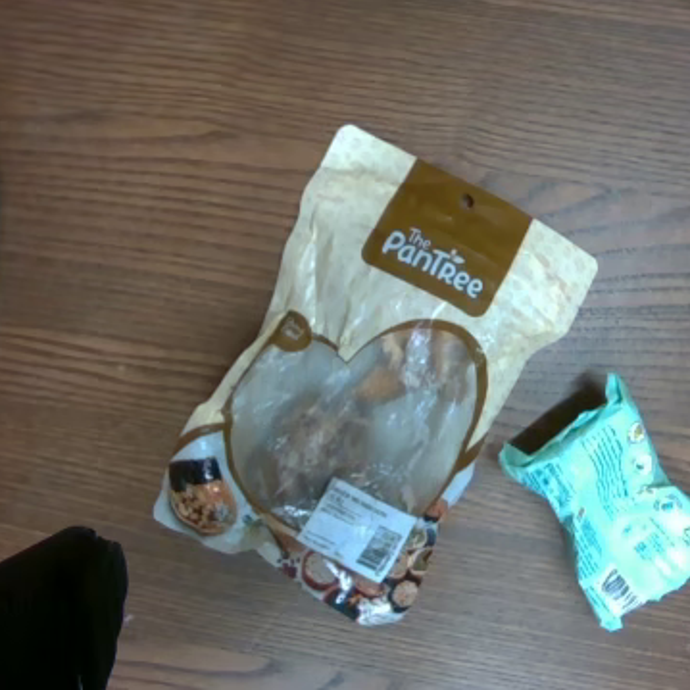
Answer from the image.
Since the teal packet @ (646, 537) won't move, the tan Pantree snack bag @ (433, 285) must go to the right in the image to meet it.
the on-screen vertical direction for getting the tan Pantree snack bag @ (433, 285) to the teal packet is down
